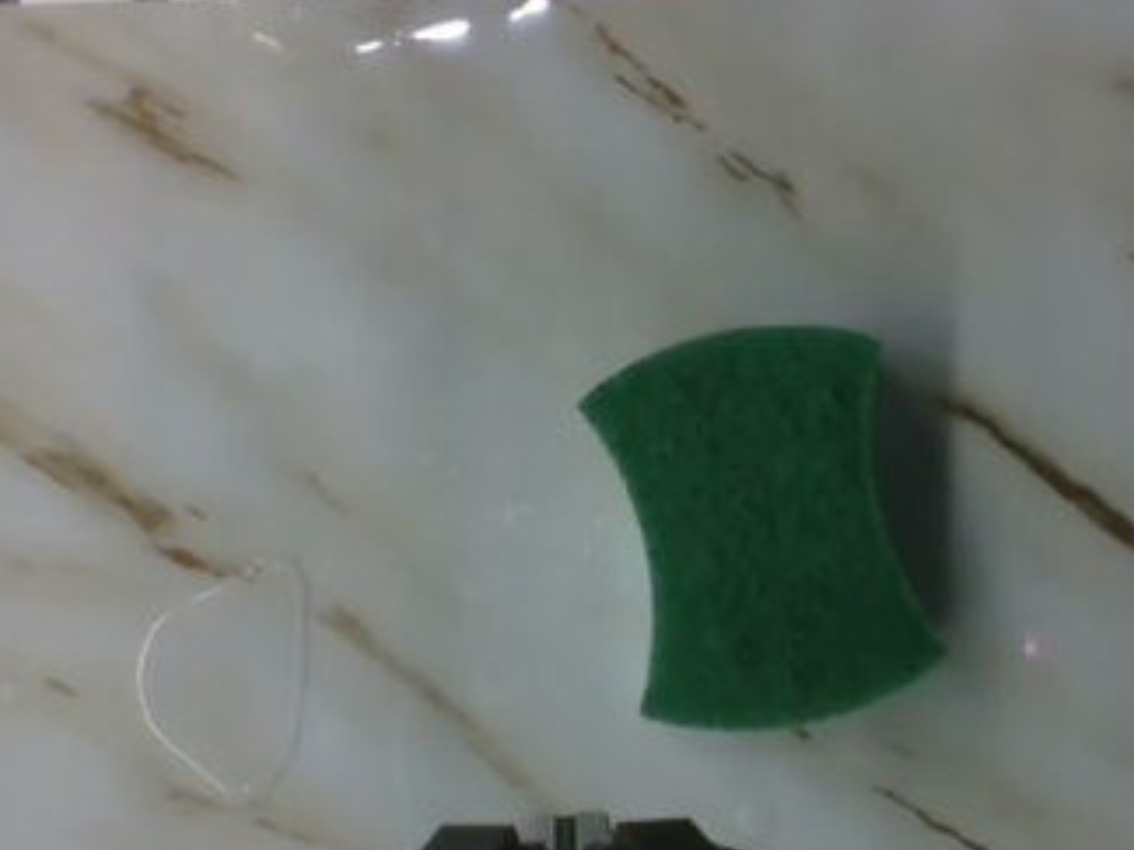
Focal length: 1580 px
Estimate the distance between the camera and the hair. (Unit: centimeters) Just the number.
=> 42.3
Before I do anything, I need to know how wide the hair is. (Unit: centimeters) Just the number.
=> 4.5
